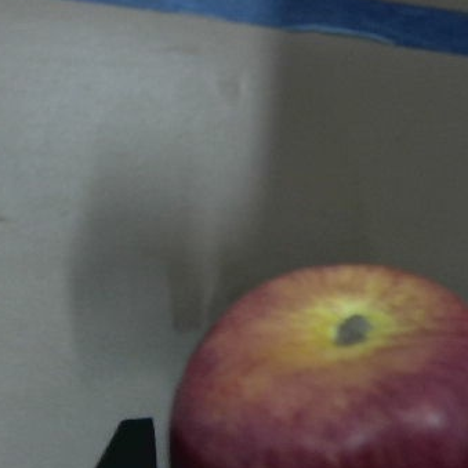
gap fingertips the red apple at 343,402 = 0.023 m
